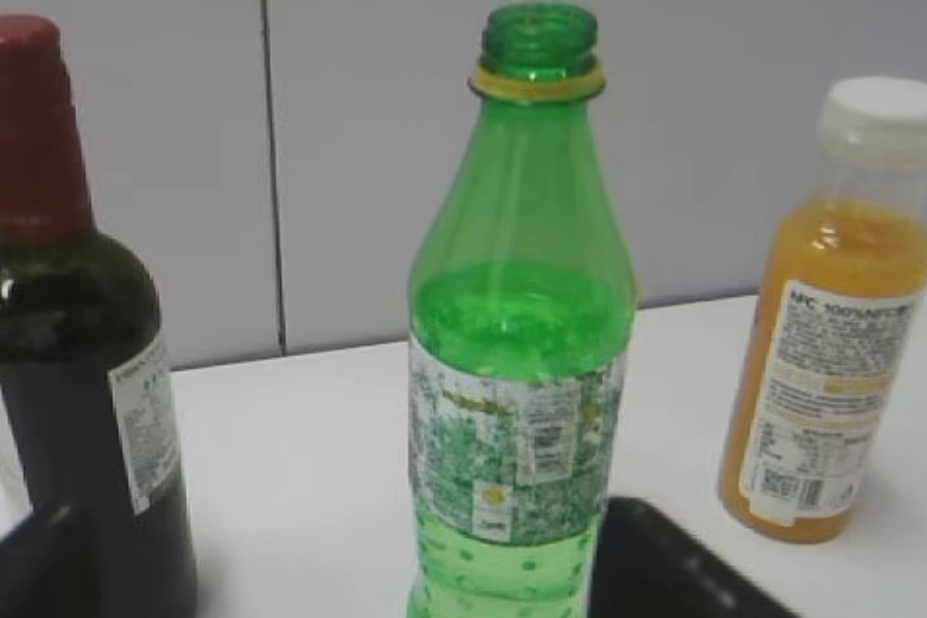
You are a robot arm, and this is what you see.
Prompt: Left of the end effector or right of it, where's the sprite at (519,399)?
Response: Right.

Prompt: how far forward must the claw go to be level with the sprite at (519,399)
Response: Approx. 4.4 inches.

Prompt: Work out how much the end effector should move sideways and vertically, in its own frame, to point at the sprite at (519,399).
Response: Right 1.8 inches, then down 1.2 inches.

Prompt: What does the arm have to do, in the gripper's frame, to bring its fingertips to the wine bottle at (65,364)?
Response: Left 3.0 inches, then down 1.4 inches, then forward 5.7 inches.

